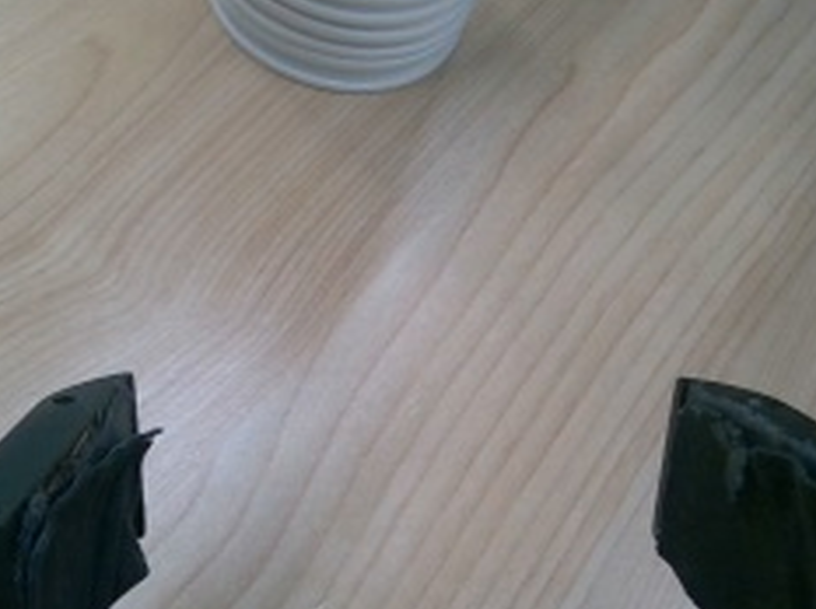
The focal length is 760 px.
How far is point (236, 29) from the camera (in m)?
0.189
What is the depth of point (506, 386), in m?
0.174
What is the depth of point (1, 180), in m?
0.172
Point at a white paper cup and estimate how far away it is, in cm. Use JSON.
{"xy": [344, 40], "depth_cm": 18.1}
